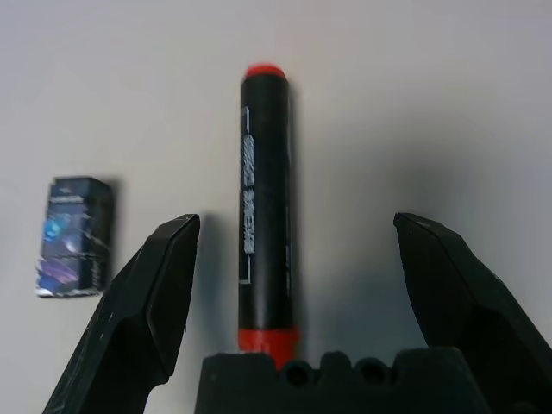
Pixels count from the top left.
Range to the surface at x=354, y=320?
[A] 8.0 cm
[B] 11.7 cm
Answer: B
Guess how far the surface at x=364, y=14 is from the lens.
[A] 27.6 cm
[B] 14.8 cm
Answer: B
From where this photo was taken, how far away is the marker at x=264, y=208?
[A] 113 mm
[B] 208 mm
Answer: A
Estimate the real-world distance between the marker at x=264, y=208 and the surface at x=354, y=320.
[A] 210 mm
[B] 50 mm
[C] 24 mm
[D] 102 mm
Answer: B
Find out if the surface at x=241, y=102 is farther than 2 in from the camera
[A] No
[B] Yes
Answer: B
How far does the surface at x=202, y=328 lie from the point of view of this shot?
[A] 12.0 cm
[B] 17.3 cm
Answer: A
